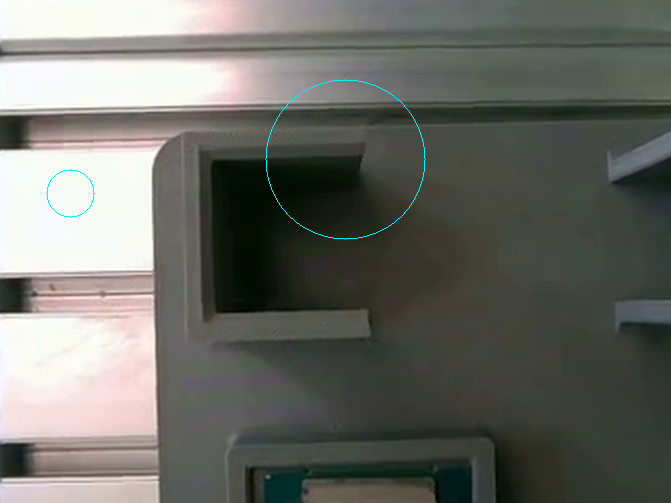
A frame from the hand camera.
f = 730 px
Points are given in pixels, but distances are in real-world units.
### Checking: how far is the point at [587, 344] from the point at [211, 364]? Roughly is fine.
9 cm

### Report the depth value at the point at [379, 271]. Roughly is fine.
17 cm

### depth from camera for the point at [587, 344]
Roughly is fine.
17 cm

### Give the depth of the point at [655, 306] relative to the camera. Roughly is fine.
15 cm

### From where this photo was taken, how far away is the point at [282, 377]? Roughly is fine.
17 cm

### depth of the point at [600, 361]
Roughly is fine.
17 cm

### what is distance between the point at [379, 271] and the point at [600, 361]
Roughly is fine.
6 cm

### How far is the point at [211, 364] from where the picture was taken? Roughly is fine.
17 cm

